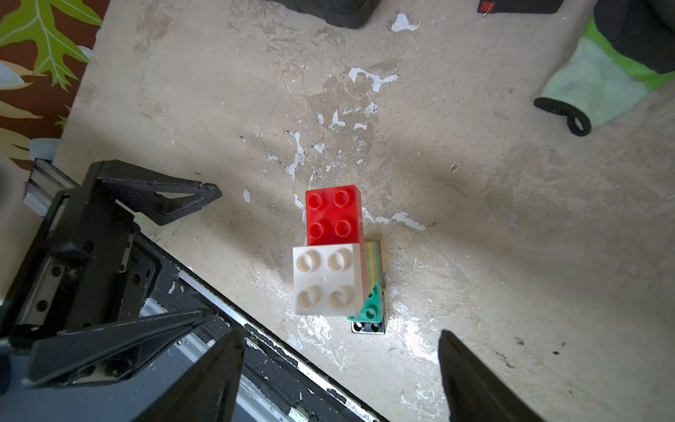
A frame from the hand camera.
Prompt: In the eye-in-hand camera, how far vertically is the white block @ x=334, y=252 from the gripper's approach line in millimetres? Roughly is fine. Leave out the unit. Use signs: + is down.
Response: -20

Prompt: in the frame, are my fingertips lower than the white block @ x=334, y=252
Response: yes

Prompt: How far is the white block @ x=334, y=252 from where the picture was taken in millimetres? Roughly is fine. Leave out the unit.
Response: 115

